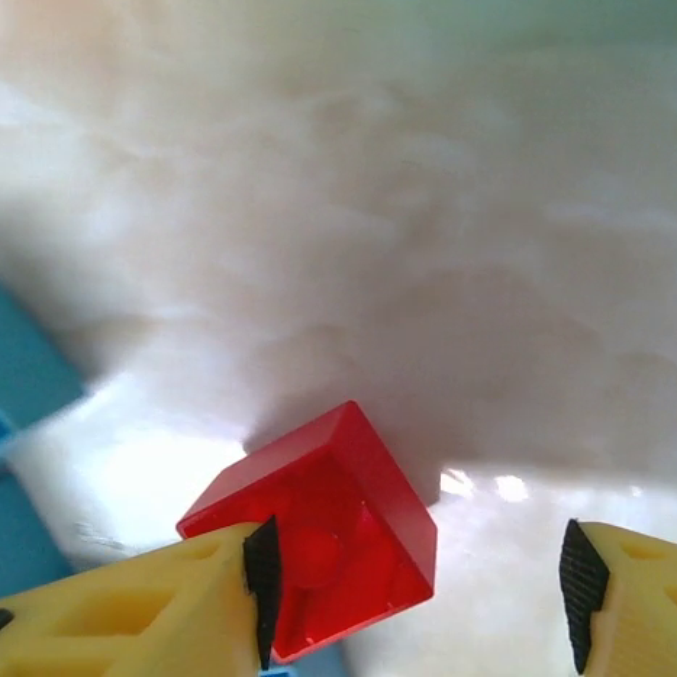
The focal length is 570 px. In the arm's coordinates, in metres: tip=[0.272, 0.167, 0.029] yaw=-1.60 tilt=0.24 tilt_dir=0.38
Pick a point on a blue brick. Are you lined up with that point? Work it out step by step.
Blue brick: at (13, 379)
Spot straight below the gripper: (421, 550)
Error right in the picture ≈ -0.070 m
Error up in the picture ≈ 0.027 m
Picture right, in the arm's axes = (cos(yaw), sin(yaw)) = (cos(-1.60), sin(-1.60)) = (-0.029, -1.000)
Picture up, in the arm's axes = (-sin(yaw), cos(yaw)) = (1.000, -0.029)
Move = error right × picture right + error up × picture up = -0.070 × (-0.029, -1.000) + 0.027 × (1.000, -0.029) = (0.029, 0.069) m
New position = tip + move = (0.272, 0.167) + (0.029, 0.069) = (0.301, 0.236) m
Distance to move = √(0.029² + 0.069²) = 0.075 m
Lined up (within 0.02 m)? 0.075 ≥ 0.02, so no
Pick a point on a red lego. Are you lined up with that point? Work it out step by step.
Red lego: at (357, 532)
Spot straight below the gripper: (421, 550)
Error right in the picture ≈ -0.011 m
Error up in the picture ≈ 0.003 m
Picture right, in the arm's axes = (cos(yaw), sin(yaw)) = (cos(-1.60), sin(-1.60)) = (-0.029, -1.000)
Picture up, in the arm's axes = (-sin(yaw), cos(yaw)) = (1.000, -0.029)
Move = error right × picture right + error up × picture up = -0.011 × (-0.029, -1.000) + 0.003 × (1.000, -0.029) = (0.003, 0.011) m
New position = tip + move = (0.272, 0.167) + (0.003, 0.011) = (0.275, 0.178) m
Distance to move = √(0.003² + 0.011²) = 0.011 m
Lined up (within 0.02 m)? 0.011 < 0.02, so yes
